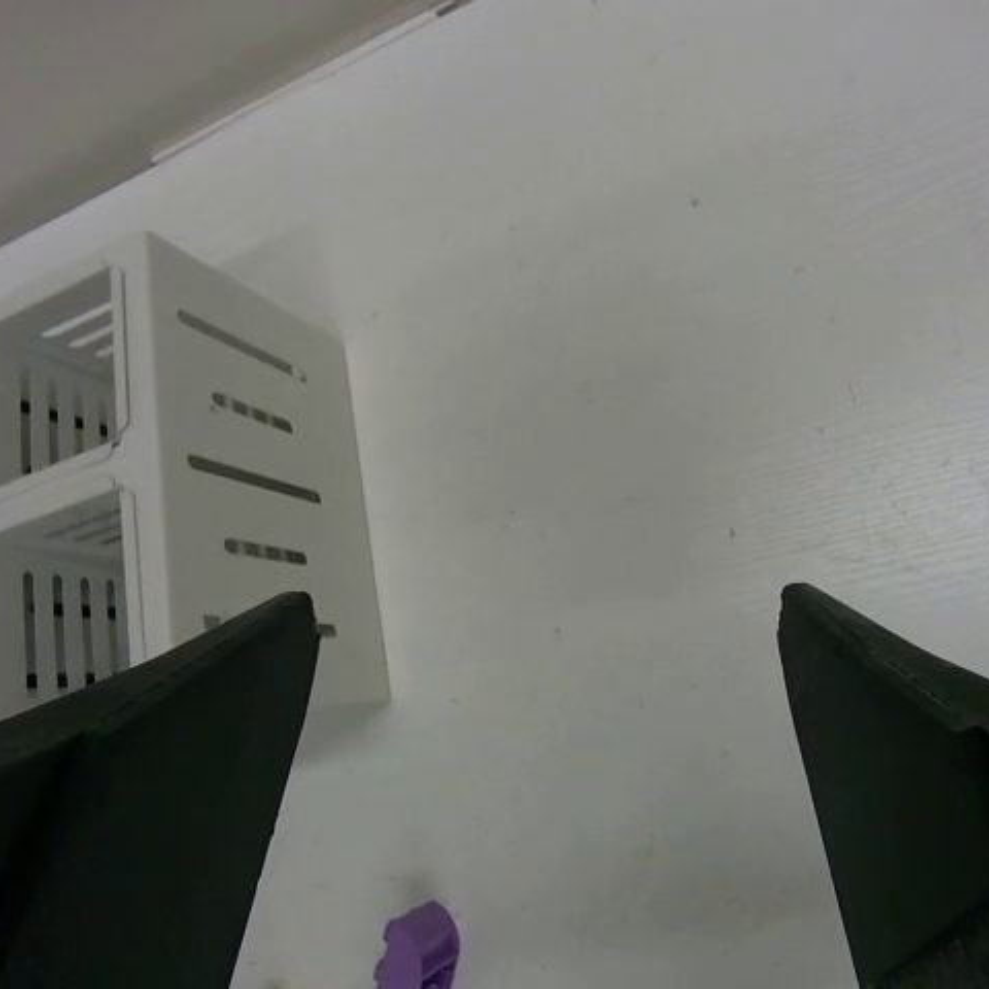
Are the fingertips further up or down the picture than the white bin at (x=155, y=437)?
Down
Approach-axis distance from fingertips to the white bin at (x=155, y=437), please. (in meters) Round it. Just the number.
0.13
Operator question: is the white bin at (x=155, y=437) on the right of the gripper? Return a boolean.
False
